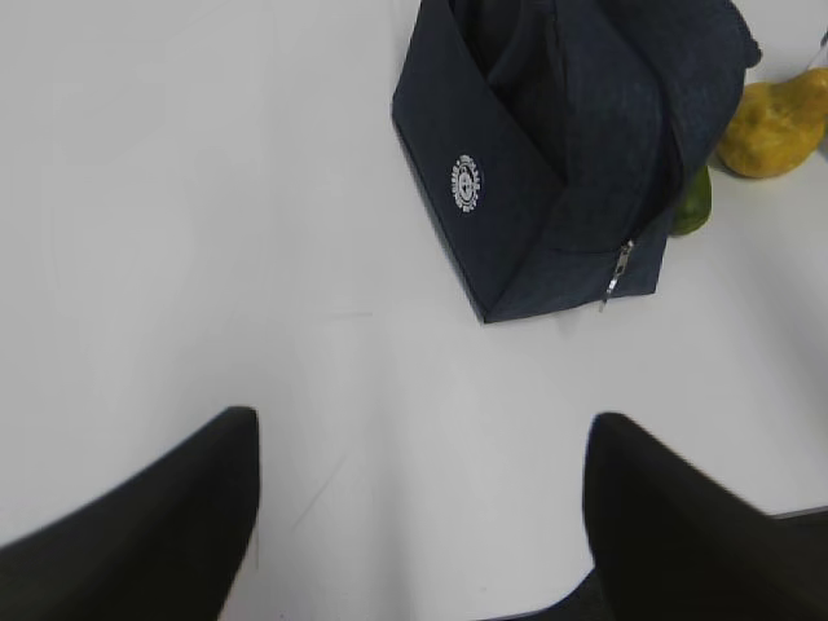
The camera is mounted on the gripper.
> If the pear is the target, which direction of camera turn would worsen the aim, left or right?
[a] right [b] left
[b]
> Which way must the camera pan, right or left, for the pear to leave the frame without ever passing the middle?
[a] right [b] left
[b]
